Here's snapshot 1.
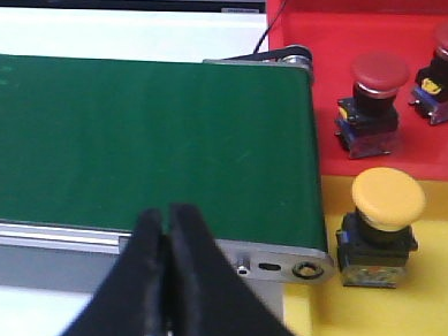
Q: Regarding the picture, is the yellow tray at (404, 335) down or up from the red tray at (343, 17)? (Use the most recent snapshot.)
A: Down.
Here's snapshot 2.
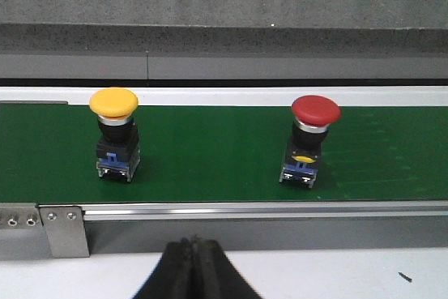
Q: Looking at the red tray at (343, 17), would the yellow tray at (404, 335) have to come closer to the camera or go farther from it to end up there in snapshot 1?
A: Farther.
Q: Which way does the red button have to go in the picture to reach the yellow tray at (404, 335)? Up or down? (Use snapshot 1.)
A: Down.
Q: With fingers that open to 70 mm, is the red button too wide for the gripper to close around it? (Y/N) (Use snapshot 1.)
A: N.
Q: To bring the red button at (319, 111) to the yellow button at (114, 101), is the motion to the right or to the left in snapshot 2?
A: Left.
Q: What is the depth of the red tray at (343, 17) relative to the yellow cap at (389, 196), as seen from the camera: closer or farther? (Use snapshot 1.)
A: Farther.
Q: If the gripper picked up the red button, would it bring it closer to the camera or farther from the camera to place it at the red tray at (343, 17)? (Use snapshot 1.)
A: Farther.
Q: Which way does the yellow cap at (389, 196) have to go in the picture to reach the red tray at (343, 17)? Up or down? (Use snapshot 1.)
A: Up.
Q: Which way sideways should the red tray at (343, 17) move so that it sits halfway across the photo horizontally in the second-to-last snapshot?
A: Left.
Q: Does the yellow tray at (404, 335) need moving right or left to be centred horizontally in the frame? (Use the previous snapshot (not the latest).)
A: Left.
